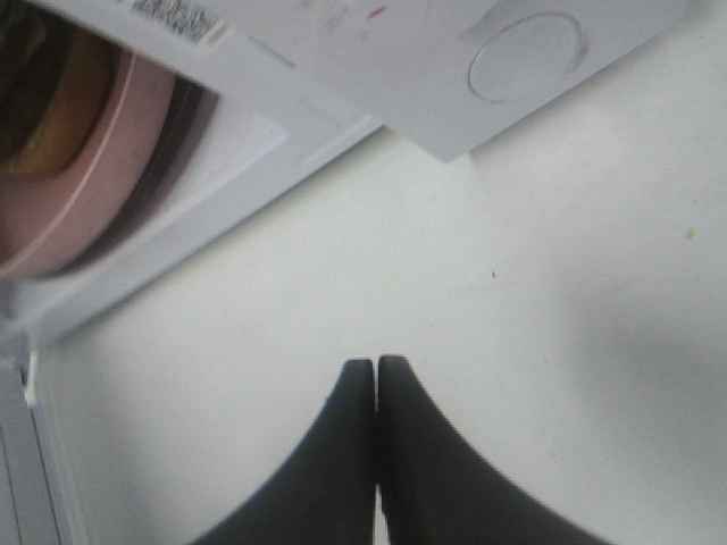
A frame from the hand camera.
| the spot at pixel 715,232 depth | 17.5 cm |
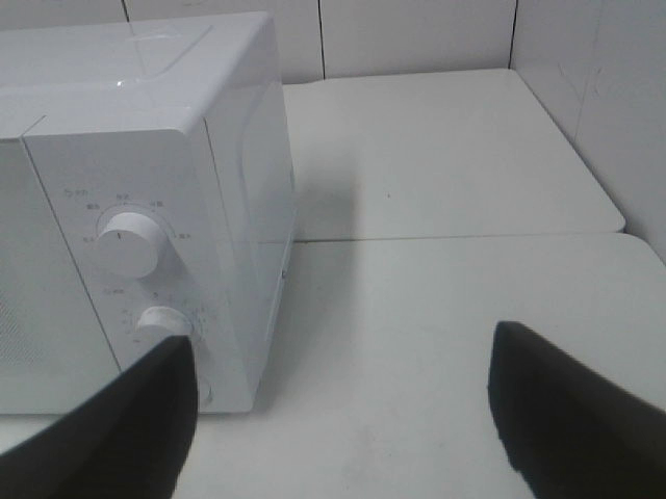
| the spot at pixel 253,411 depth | 40.3 cm |
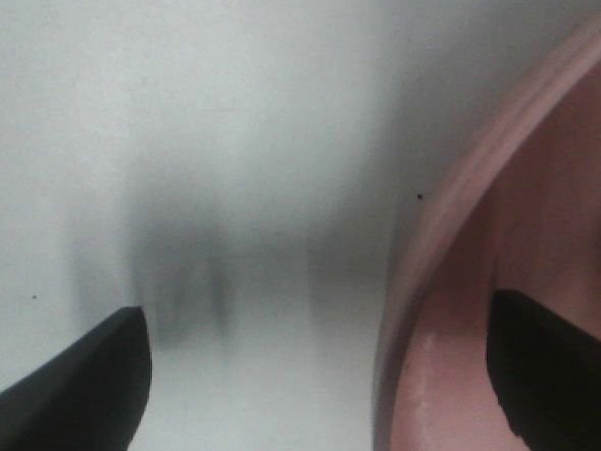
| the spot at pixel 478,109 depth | 11.2 cm |
